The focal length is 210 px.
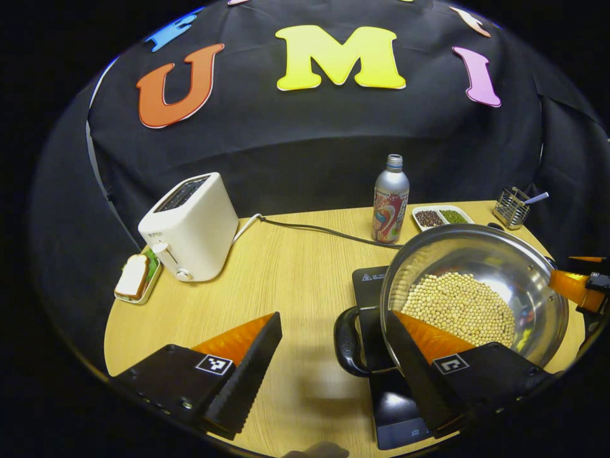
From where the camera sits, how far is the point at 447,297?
0.606ft

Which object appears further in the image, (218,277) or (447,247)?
(218,277)

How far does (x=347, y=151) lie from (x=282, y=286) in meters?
0.412

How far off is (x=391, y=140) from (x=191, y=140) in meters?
0.549

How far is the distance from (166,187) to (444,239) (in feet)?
2.307

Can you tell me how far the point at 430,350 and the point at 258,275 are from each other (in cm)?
32.0

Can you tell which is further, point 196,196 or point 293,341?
point 196,196

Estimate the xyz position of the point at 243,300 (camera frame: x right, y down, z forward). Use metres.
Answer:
(-0.109, 0.135, 0.316)

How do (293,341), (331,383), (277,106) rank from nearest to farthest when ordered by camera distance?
(331,383)
(293,341)
(277,106)

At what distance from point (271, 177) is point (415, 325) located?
0.516 metres

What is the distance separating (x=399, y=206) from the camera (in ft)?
1.035

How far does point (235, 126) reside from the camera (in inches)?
17.38

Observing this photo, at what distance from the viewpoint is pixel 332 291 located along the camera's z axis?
307 mm

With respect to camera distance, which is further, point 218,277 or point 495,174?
point 495,174

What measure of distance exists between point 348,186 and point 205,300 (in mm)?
483

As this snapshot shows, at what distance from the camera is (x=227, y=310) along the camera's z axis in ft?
0.986

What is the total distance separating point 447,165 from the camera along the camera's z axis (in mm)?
512

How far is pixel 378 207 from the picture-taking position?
0.334 metres

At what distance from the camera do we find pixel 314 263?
1.196ft

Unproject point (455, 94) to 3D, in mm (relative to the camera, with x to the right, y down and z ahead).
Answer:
(425, -474, 351)

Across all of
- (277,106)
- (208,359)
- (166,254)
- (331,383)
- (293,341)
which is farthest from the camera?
(277,106)

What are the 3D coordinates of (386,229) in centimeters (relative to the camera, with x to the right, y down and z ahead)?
(14.9, 0.2, 35.2)

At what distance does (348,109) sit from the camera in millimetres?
427
